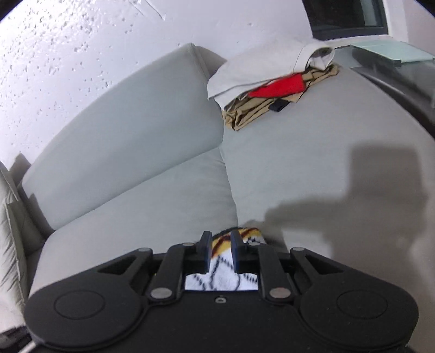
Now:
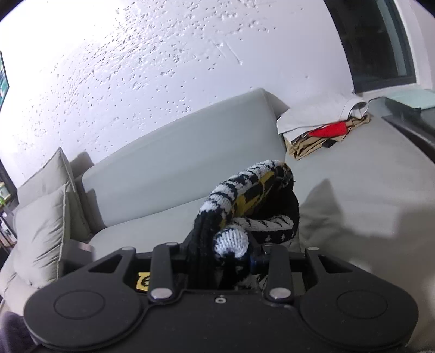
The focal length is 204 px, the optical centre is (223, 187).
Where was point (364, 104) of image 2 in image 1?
[329, 50]
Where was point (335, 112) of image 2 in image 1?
[287, 62]
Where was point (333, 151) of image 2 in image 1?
[286, 115]
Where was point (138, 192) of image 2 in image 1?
[71, 190]
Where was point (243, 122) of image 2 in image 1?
[166, 89]
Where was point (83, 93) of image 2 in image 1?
[6, 93]
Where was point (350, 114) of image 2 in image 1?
[308, 64]
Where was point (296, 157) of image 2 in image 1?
[235, 126]
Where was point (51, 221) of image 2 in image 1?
[2, 240]
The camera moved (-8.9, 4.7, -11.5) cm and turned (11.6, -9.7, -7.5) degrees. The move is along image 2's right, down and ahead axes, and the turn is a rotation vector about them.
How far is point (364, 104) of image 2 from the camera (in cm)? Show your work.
In image 1: (329, 50)
Lens distortion: too large to triangulate
Estimated depth: about 38.4 cm
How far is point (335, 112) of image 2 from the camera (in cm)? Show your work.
In image 1: (287, 62)
Lens distortion: too large to triangulate
Estimated depth: about 41.6 cm
